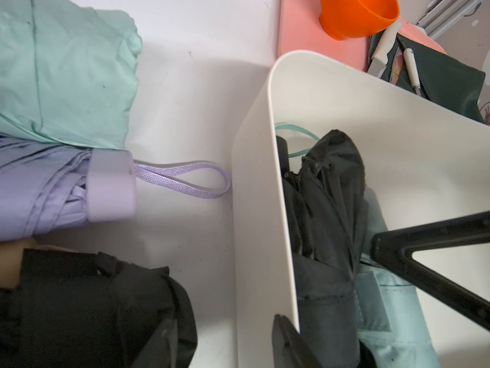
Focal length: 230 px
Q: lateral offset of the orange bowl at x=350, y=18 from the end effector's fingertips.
15.4 cm to the right.

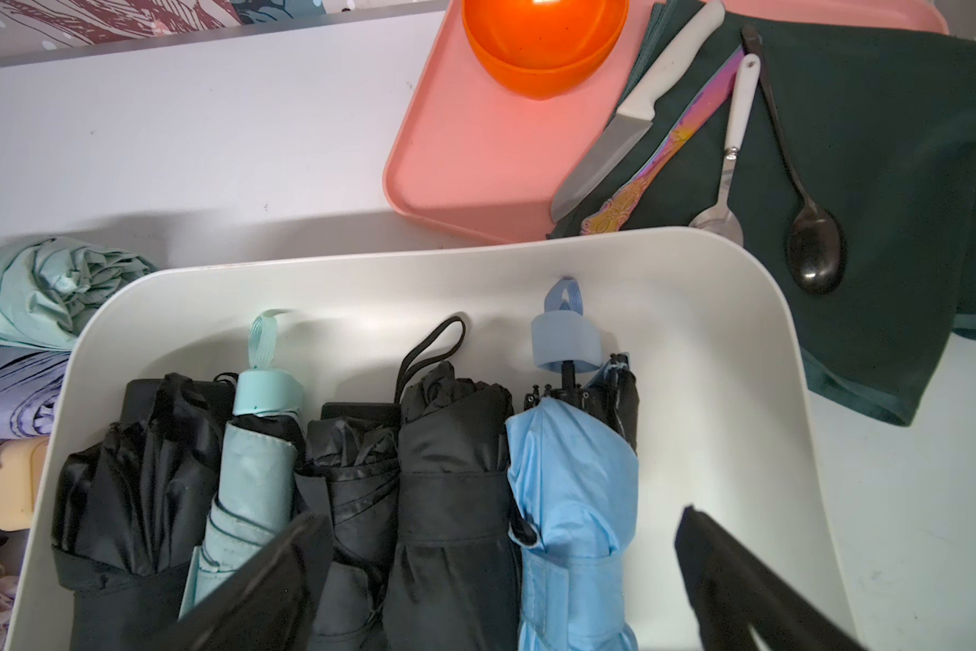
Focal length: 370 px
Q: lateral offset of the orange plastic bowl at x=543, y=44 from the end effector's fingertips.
3.0 cm to the right.

